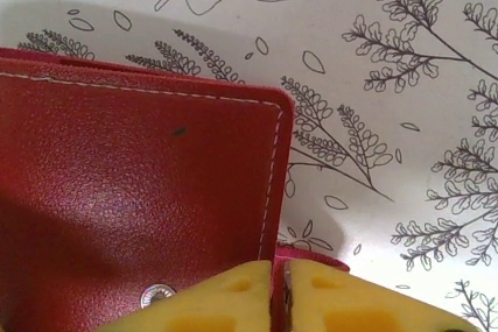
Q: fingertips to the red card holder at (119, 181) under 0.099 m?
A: Yes.
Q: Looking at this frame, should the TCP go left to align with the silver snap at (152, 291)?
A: Yes.
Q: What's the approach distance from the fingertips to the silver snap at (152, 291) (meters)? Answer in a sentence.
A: Projected onto the approach axis, the distance from the fingertips to the silver snap at (152, 291) comes to 0.006 m.
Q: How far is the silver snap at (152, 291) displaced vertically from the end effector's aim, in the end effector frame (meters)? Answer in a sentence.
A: The up/down move of the end effector in its own frame that lines it up with the silver snap at (152, 291) is 0.010 m down.
